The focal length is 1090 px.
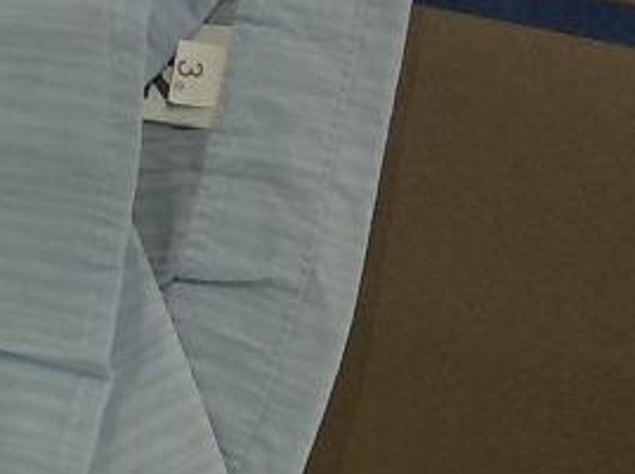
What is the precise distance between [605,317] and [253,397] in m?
0.083

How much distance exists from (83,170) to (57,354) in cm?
4.4

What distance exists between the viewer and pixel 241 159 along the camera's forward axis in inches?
10.12

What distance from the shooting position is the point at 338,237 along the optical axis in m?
0.256

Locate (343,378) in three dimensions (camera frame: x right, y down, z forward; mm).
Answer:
(6, 33, 257)

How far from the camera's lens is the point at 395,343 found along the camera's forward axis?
258 millimetres

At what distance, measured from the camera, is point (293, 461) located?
250mm

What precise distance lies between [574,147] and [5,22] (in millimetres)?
137

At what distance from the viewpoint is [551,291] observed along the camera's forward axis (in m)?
0.260

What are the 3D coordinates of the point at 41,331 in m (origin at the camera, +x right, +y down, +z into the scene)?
(-0.065, 0.022, 0.251)

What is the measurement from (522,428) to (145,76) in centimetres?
12.0

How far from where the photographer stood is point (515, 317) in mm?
260

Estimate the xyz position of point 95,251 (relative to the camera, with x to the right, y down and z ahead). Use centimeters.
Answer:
(-5.2, 0.3, 25.3)

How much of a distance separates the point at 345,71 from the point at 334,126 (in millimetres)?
13

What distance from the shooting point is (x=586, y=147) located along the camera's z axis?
264 millimetres

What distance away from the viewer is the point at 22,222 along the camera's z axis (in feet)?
0.829

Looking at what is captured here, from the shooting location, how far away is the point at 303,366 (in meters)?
0.253

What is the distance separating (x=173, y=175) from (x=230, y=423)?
6.0 cm
